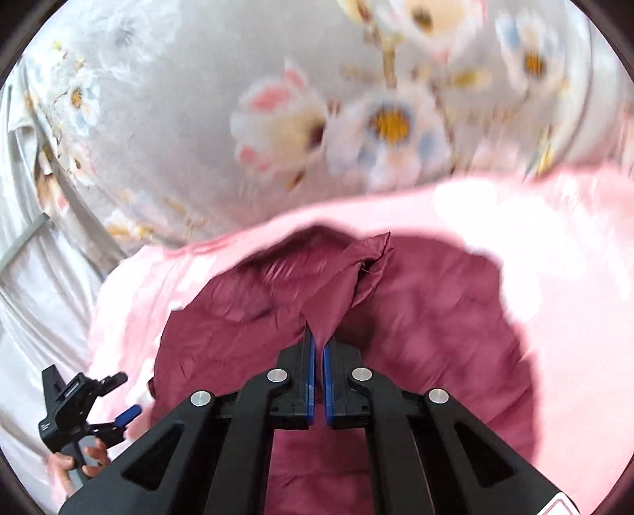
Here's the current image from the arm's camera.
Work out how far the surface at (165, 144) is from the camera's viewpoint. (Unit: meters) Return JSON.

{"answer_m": 0.348}

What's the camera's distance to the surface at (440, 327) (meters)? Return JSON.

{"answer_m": 0.216}

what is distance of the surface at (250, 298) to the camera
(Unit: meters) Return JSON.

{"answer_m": 0.339}

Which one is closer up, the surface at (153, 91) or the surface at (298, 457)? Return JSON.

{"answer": "surface at (298, 457)"}

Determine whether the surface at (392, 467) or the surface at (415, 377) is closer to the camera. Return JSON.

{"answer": "surface at (392, 467)"}

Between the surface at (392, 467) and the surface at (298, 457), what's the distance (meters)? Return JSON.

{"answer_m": 0.181}

